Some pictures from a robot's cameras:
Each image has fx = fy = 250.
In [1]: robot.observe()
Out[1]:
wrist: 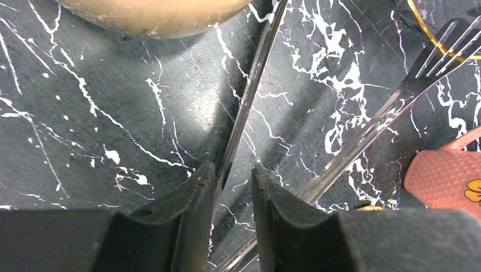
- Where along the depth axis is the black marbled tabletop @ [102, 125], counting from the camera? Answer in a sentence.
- From the lens, the black marbled tabletop @ [102, 125] is about 13.3 centimetres away.
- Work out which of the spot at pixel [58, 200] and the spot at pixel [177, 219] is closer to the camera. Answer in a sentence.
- Comparing how far the spot at pixel [58, 200] and the spot at pixel [177, 219] are from the camera, the nearer is the spot at pixel [177, 219].
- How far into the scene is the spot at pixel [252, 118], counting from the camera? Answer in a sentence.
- The distance between the lens and the spot at pixel [252, 118] is 16.8 centimetres.
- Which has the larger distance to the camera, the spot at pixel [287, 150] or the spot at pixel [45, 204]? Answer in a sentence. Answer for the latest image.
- Checking the spot at pixel [287, 150] against the spot at pixel [45, 204], the farther from the camera turns out to be the spot at pixel [287, 150].
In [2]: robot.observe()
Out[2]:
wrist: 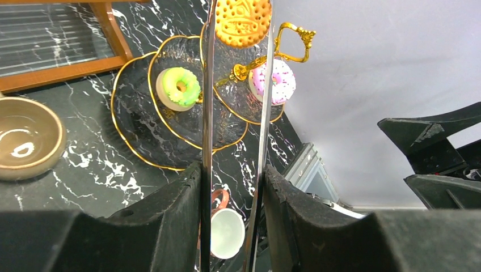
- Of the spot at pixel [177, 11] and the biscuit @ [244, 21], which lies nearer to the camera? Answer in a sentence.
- Of the two, the spot at pixel [177, 11] and the biscuit @ [244, 21], the one nearest the camera is the biscuit @ [244, 21].
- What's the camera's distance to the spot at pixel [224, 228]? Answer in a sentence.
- Along the camera's viewing axis, the spot at pixel [224, 228] is 42.0 centimetres out.
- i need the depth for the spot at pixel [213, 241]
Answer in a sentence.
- In this image, the depth of the spot at pixel [213, 241] is roughly 39.8 centimetres.
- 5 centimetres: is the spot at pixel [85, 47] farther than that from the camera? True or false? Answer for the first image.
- true
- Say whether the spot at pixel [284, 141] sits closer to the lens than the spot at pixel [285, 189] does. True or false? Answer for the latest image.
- false
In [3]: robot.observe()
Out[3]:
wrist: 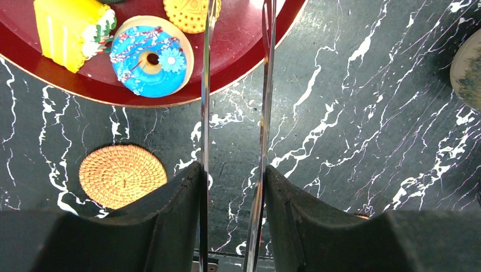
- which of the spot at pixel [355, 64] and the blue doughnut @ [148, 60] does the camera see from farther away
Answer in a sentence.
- Measured from the camera, the farther of the spot at pixel [355, 64] and the blue doughnut @ [148, 60] is the spot at pixel [355, 64].
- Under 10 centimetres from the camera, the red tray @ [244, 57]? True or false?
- false
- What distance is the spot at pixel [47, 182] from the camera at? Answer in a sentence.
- The depth at the spot at pixel [47, 182] is 28.9 centimetres.
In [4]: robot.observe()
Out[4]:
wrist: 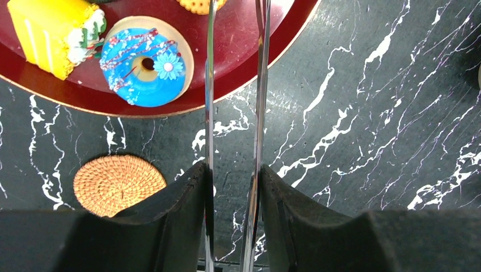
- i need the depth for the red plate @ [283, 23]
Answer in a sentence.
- The red plate @ [283, 23] lies at roughly 19.8 centimetres from the camera.
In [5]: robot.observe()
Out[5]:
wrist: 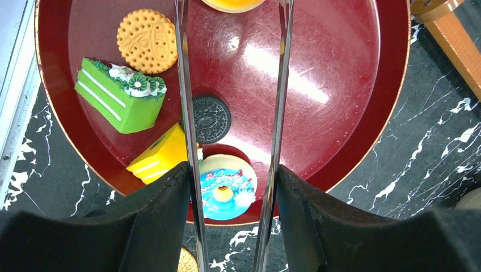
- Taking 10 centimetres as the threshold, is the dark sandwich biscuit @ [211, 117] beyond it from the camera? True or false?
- true
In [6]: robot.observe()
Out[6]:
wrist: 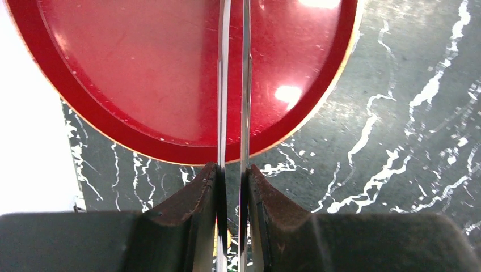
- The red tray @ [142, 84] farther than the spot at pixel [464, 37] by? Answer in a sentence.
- Relative to the camera, the red tray @ [142, 84] is deeper than the spot at pixel [464, 37] by 6.4 centimetres.
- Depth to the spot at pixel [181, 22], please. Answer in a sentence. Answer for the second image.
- From the look of it, the spot at pixel [181, 22] is 57.4 centimetres from the camera.
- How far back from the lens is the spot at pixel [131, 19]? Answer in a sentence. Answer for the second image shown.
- The distance between the lens and the spot at pixel [131, 19] is 49.3 centimetres.
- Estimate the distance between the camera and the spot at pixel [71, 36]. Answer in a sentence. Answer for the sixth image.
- Seen from the camera, the spot at pixel [71, 36] lies at a depth of 24.6 centimetres.
